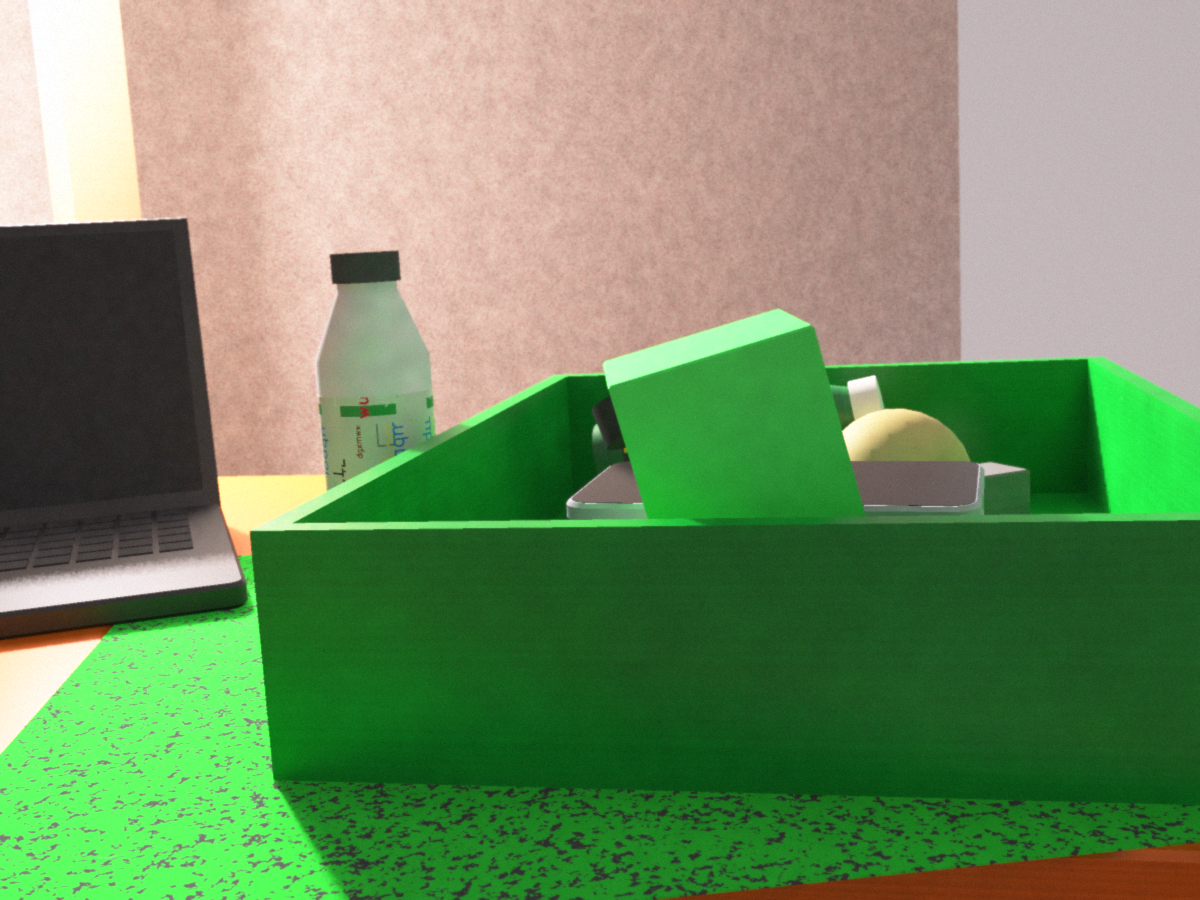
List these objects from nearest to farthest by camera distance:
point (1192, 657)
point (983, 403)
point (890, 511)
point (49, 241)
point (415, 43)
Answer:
point (1192, 657)
point (890, 511)
point (983, 403)
point (49, 241)
point (415, 43)

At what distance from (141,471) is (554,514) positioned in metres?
0.242

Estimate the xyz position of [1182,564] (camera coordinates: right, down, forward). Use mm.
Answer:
(146, 29, 332)

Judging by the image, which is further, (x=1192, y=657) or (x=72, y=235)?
(x=72, y=235)

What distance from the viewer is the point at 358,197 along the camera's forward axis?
3.891 meters

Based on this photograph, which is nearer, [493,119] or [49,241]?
[49,241]

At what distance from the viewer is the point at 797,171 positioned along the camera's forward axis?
199.09 inches

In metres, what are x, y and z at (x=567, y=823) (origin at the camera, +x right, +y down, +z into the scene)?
(-0.009, 0.099, 0.350)

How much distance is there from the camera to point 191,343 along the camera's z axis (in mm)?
792

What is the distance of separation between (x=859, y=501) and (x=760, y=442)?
0.113 feet

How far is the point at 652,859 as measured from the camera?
328mm

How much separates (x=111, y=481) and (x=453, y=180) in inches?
135.78

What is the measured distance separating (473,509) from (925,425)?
0.651 ft

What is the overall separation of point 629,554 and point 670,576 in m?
0.012

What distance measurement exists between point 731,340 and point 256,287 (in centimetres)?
348.8

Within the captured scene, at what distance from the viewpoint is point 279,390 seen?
3787 mm

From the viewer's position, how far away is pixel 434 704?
1.234 ft

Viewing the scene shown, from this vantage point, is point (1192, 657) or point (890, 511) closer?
point (1192, 657)

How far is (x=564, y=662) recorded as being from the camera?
367 mm

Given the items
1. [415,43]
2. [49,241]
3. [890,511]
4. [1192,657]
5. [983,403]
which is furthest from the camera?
[415,43]

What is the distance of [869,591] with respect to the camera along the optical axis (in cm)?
34.8

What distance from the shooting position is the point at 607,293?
4519 millimetres

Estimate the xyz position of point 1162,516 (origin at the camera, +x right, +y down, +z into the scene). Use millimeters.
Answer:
(142, 17, 335)
